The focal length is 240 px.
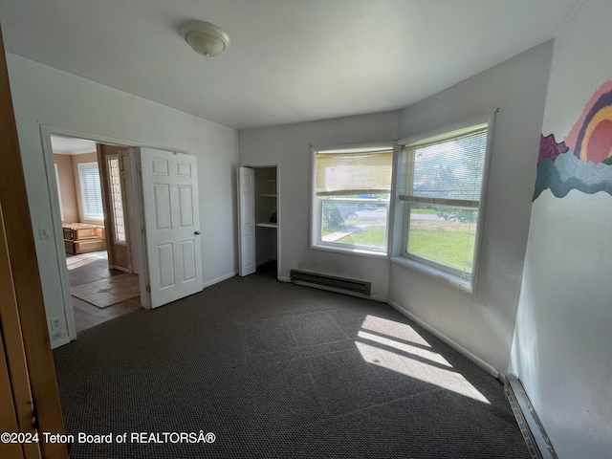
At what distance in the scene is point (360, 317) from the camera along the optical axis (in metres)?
2.87

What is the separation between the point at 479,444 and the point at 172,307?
127 inches

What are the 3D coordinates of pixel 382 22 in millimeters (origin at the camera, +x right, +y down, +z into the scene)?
(467, -1272, 1472)

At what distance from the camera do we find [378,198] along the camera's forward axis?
10.5 feet

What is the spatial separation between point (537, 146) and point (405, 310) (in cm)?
203

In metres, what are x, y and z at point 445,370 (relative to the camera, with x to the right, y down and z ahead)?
(1.18, 1.19, 2.03)

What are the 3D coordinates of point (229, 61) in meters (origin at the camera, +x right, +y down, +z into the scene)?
(-0.61, -1.34, 1.91)

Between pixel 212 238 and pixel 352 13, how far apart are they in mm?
3282

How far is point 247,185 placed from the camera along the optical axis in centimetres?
409

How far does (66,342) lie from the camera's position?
231 centimetres

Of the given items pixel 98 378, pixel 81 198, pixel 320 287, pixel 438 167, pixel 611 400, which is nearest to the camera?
pixel 611 400

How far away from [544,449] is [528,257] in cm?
111

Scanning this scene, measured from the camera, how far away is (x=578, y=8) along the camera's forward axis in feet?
4.34

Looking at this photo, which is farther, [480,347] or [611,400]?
[480,347]

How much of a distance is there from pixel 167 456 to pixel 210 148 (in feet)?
11.3

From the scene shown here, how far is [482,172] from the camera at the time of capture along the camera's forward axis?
6.61 feet

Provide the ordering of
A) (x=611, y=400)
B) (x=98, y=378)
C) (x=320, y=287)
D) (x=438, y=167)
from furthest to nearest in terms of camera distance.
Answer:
(x=320, y=287) > (x=438, y=167) > (x=98, y=378) > (x=611, y=400)

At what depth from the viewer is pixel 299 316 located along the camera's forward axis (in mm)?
2881

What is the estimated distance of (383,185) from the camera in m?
3.12

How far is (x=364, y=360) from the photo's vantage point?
7.05 ft

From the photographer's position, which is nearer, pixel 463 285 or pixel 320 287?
pixel 463 285

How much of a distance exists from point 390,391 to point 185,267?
112 inches
